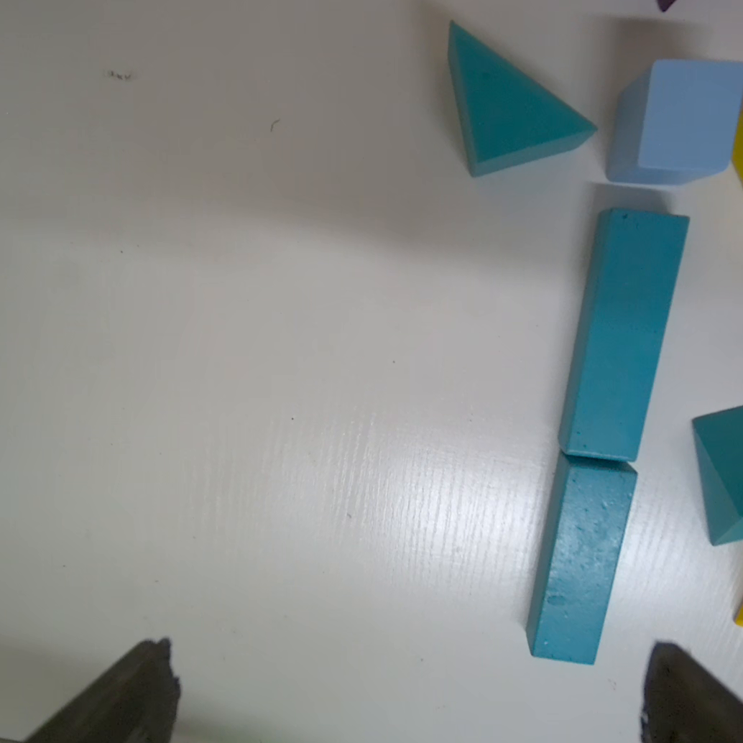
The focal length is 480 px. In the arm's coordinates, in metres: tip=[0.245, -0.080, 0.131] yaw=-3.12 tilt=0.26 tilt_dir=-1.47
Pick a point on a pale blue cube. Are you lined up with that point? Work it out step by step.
Pale blue cube: at (681, 117)
Going straight down, the gripper lands at: (415, 455)
Offset right in the picture ≈ 0.086 m
Offset up in the picture ≈ 0.117 m
Picture right, in the arm's axes = (cos(yaw), sin(yaw)) = (cos(-3.12), sin(-3.12)) = (-1.000, -0.022)
Picture up, in the arm's axes = (-sin(yaw), cos(yaw)) = (0.022, -1.000)
Move = offset right * picture right + offset up * picture up = 0.086 * (-1.000, -0.022) + 0.117 * (0.022, -1.000) = (-0.083, -0.119) m
New position = tip + move = (0.245, -0.080) + (-0.083, -0.119) = (0.162, -0.199) m
Length of the move = sqrt((-0.083)^2 + (-0.119)^2) = 0.145 m
Lined up (within 0.02 m)? 0.145 >= 0.02, so no
